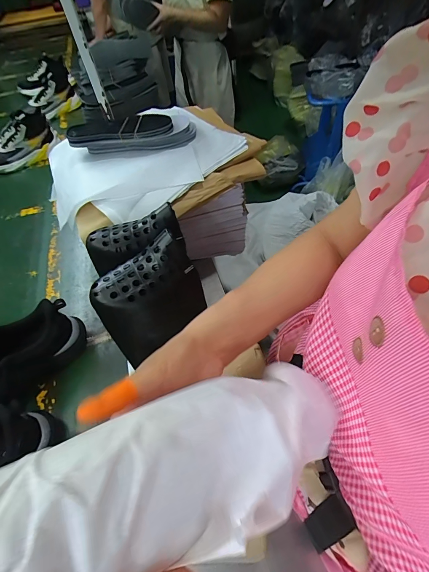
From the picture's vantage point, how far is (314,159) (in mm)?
1808

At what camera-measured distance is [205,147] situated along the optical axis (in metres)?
0.691

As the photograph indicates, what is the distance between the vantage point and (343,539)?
1.021 feet

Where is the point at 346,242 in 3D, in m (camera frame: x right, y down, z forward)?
(0.140, -0.046, 0.332)

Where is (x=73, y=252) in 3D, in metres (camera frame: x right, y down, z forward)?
(-0.387, -0.092, 0.863)

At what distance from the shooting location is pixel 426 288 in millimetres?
183

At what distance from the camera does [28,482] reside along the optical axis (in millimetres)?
171

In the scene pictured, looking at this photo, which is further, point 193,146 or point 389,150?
point 193,146

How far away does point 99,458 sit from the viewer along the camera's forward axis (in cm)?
17.9

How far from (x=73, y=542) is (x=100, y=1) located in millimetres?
2419

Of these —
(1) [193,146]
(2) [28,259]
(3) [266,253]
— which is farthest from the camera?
(3) [266,253]

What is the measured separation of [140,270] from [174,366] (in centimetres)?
23.0

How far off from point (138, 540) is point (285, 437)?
0.345ft

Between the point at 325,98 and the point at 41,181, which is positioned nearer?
the point at 41,181

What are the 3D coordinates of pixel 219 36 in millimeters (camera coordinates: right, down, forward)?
(22, -1144, 1432)

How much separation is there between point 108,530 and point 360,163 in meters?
0.280

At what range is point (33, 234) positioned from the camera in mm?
936

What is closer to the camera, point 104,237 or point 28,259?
point 104,237

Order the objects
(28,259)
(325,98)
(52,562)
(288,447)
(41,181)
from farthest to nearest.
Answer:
1. (325,98)
2. (41,181)
3. (28,259)
4. (288,447)
5. (52,562)

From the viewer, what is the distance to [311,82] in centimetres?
155.1

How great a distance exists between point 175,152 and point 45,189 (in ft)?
3.135

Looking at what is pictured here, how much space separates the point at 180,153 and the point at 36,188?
948 millimetres

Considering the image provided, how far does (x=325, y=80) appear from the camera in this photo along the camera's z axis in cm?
152.2
